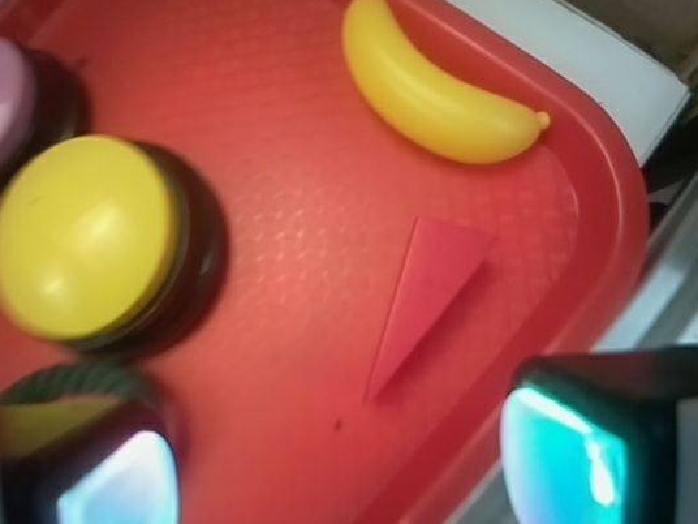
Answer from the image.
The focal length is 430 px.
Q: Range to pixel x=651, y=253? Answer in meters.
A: 0.146
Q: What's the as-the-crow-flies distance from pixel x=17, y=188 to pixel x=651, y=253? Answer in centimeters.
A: 22.3
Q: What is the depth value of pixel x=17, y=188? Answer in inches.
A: 5.6
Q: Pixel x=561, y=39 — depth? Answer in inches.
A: 7.0
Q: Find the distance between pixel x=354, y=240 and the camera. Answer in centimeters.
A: 16.5
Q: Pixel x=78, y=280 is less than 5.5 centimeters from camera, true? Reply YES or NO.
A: NO
